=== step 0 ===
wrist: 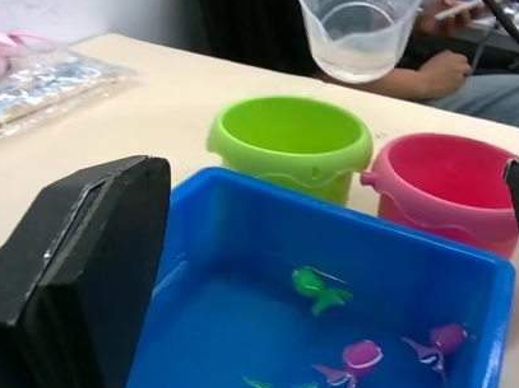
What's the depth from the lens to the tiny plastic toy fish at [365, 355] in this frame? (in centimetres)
27.6
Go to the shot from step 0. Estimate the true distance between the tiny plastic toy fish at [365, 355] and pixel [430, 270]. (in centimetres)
6.0
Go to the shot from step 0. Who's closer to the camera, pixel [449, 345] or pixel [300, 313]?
pixel [449, 345]
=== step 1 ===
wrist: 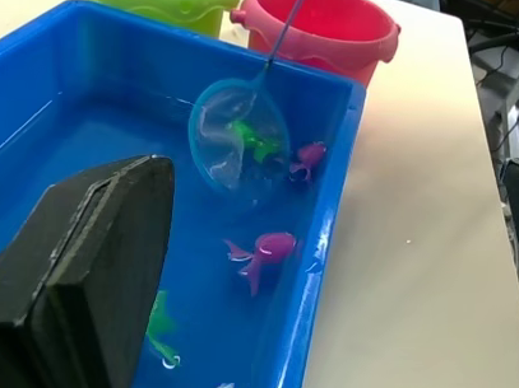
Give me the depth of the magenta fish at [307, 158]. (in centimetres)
31.1
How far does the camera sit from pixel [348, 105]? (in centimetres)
27.7
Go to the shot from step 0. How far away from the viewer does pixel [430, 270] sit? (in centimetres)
27.2
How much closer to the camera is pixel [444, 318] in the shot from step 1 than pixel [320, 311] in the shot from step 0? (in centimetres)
4.5
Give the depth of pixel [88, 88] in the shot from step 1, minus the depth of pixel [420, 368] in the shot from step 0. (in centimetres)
7.2
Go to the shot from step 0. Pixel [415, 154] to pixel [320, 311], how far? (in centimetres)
13.6
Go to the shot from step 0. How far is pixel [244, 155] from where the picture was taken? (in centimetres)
33.4
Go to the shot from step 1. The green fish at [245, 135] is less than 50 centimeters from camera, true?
yes
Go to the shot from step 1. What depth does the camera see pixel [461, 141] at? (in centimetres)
42.6
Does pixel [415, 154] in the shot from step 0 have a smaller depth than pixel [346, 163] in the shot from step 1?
no
